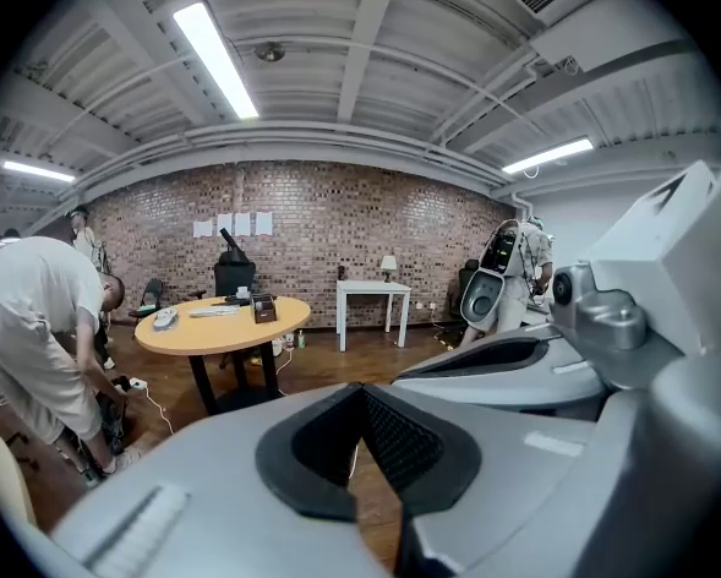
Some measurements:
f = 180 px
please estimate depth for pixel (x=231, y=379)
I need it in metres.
The camera sees pixel (x=231, y=379) at a depth of 1.389 m.

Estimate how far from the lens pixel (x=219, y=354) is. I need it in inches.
From where the picture was taken, pixel (x=219, y=354) is about 68.4 in away.

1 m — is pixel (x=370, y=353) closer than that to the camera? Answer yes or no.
no

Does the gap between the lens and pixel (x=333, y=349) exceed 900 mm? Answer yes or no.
yes

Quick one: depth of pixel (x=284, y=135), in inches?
In this image, the depth of pixel (x=284, y=135) is roughly 68.8 in.

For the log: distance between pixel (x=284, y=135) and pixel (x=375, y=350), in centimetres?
Going straight from pixel (x=284, y=135) to pixel (x=375, y=350) covers 282.2 cm.

